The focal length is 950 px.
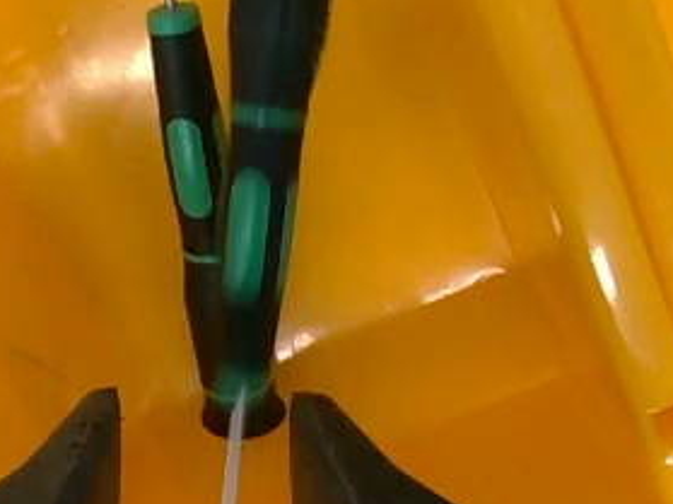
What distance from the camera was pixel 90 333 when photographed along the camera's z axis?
0.691ft

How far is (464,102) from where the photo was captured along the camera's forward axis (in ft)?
0.660

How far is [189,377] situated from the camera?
0.733 feet

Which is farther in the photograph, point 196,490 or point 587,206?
point 196,490

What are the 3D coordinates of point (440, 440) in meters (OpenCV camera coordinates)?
(0.024, 0.044, 0.226)

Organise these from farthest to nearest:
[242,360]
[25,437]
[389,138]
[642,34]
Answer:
[389,138], [242,360], [25,437], [642,34]

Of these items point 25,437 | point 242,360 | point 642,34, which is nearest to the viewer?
point 642,34

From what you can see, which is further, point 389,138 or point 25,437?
point 389,138

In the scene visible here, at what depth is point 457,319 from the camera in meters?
0.224

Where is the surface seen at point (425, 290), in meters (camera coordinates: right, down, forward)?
(0.020, 0.009, 0.221)

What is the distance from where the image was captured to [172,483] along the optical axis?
0.216 metres

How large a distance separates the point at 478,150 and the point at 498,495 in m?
0.072

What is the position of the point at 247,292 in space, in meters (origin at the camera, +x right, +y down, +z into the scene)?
(-0.017, 0.008, 0.182)

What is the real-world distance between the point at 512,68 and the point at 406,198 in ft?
0.276

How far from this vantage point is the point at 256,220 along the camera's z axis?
0.177 m

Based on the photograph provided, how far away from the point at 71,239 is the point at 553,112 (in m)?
0.120

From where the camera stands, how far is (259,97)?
0.561 feet

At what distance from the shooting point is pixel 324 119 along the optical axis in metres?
0.209

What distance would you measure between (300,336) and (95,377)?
4.9 cm

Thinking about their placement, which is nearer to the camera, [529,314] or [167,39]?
[167,39]

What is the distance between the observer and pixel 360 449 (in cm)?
11.7
